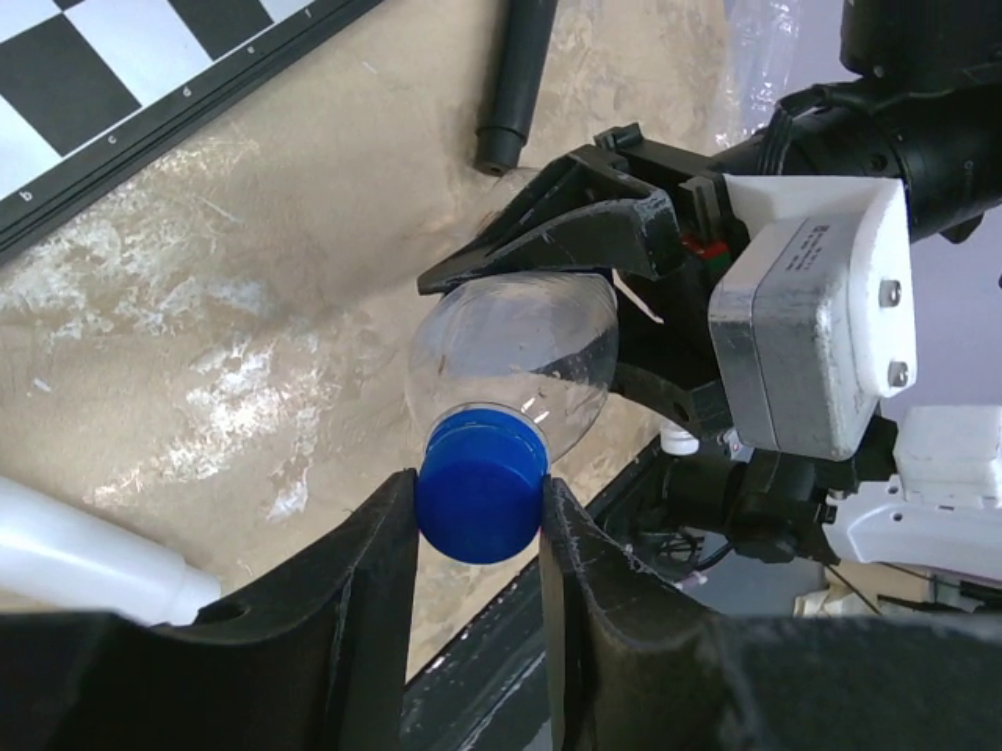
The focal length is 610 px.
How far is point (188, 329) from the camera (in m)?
0.26
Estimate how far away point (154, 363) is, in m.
0.26
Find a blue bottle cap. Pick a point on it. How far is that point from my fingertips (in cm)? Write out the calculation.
Where the fingertips would meet: at (477, 481), depth ≈ 14.8 cm
Blue bottle cap: at (486, 468), depth ≈ 12.8 cm
Ahead = object depth − fingertip depth = 12.8 − 14.8 = -2.0 cm
Right of the fingertips ≈ 0.3 cm
Down from the fingertips ≈ -0.6 cm
Total distance = √(ahead² + right² + down²) = √((-2.0)² + 0.3² + (-0.6)²) = 2.1 cm
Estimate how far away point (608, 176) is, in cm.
19.4
